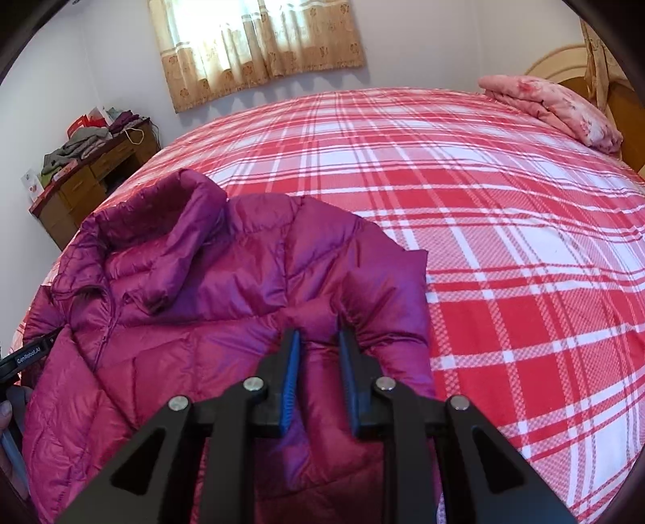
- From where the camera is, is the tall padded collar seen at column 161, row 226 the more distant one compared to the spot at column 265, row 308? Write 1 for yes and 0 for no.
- 1
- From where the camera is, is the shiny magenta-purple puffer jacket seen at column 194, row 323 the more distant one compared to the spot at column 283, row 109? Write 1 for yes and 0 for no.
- 0
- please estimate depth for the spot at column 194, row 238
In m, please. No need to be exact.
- approx. 0.12 m
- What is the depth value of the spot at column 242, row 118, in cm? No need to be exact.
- approx. 66 cm
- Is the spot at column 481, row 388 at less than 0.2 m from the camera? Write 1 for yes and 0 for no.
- 1
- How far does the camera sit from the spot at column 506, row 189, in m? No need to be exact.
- approx. 0.17 m
